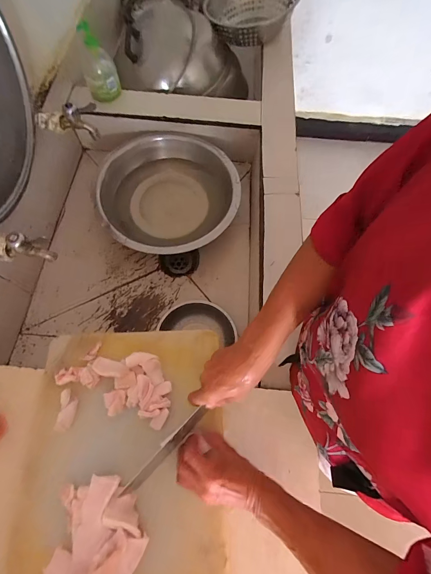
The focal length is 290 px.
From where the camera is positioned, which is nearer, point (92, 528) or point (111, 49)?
point (92, 528)

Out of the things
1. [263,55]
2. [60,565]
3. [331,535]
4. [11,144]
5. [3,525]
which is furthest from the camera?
[263,55]

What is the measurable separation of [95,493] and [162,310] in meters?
0.391

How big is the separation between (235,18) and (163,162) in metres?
0.696

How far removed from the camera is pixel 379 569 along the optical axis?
0.933 ft

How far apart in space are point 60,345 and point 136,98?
72.3cm

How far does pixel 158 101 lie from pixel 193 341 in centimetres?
70.3

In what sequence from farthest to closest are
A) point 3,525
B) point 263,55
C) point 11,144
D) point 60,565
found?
point 263,55, point 11,144, point 3,525, point 60,565

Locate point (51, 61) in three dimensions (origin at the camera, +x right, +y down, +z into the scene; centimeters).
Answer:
(-43.7, -60.4, 76.3)

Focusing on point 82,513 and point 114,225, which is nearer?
point 82,513

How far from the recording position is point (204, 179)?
0.853m

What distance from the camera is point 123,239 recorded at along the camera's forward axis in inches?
27.44

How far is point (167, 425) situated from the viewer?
461 mm

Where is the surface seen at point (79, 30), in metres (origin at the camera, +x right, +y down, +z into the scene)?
(-0.338, -0.640, 0.710)

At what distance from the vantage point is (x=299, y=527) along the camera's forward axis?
339 mm

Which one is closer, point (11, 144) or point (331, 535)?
point (331, 535)

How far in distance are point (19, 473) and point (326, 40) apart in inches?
76.68

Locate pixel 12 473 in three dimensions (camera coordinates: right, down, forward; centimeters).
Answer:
(-32.7, 30.2, 46.2)

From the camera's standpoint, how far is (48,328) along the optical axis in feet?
2.264

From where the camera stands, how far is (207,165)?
84.4 centimetres

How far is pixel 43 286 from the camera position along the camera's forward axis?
73.3 cm

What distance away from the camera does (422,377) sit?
0.171m

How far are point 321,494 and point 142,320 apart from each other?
493 mm
